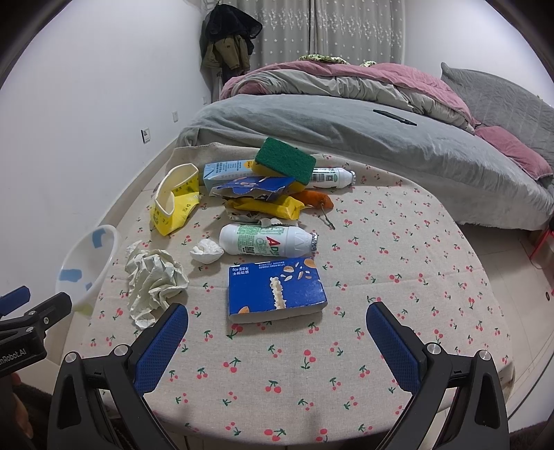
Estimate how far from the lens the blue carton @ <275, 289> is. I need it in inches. 7.8 in
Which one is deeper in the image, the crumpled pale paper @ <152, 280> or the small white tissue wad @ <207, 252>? the small white tissue wad
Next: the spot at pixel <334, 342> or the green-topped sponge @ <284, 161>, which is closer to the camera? the spot at pixel <334, 342>
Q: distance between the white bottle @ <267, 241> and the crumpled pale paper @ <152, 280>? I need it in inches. 5.2 in
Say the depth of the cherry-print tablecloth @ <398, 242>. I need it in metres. 0.268 m
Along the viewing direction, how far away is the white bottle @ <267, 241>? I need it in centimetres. 23.5 cm
